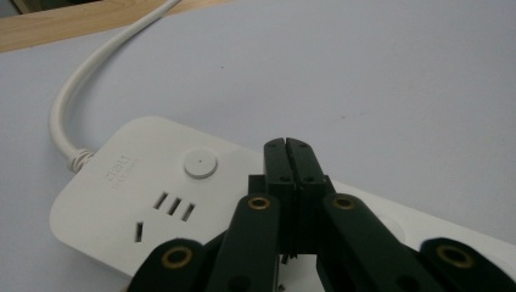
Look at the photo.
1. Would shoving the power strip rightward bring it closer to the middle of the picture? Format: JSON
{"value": "yes"}
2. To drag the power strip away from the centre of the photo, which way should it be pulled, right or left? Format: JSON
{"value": "left"}
